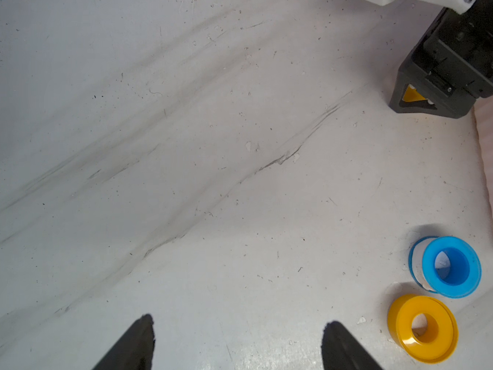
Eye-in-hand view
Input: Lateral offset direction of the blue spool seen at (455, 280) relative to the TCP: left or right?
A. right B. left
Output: A. right
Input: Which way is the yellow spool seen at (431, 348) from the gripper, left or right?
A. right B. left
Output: A. right
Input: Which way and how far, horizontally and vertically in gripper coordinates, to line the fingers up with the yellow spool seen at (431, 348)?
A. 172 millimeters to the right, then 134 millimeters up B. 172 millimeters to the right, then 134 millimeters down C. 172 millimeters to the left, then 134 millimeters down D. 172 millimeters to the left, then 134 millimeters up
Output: B. 172 millimeters to the right, then 134 millimeters down
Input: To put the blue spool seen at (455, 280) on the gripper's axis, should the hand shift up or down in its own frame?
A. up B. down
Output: B. down
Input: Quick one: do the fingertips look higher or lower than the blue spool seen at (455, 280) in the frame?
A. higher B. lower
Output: B. lower
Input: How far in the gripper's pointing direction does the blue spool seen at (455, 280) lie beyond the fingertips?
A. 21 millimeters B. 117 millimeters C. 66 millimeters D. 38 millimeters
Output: B. 117 millimeters
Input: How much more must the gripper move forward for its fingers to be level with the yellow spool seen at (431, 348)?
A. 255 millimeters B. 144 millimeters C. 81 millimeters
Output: C. 81 millimeters
